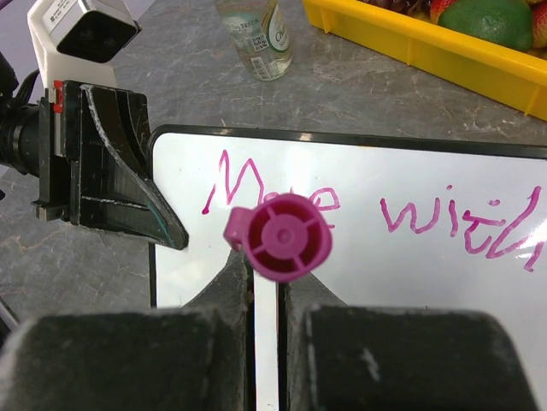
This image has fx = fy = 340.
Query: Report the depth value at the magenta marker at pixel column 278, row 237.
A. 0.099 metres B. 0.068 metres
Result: B
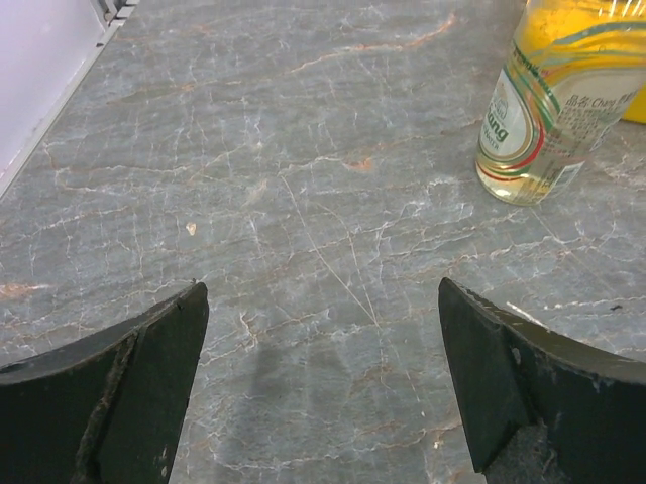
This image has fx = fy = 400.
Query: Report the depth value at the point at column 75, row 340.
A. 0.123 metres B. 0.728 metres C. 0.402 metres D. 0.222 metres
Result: D
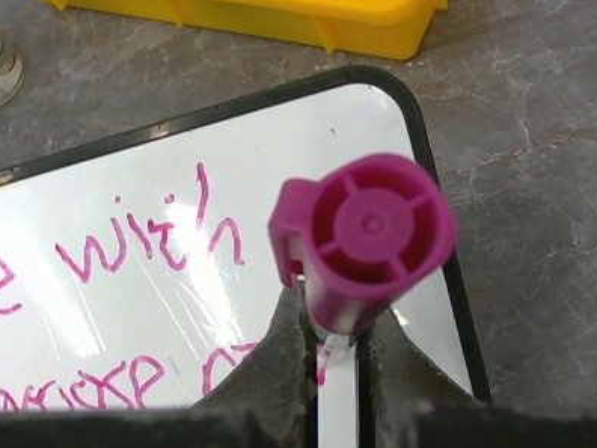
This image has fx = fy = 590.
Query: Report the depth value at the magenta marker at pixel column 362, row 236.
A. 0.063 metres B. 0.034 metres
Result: A
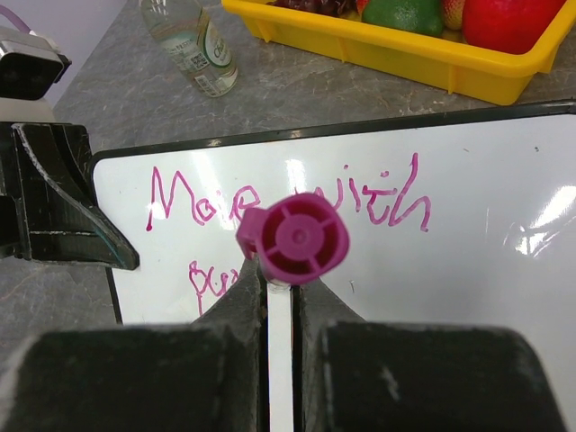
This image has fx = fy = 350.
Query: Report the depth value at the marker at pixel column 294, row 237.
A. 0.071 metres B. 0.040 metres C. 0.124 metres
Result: A
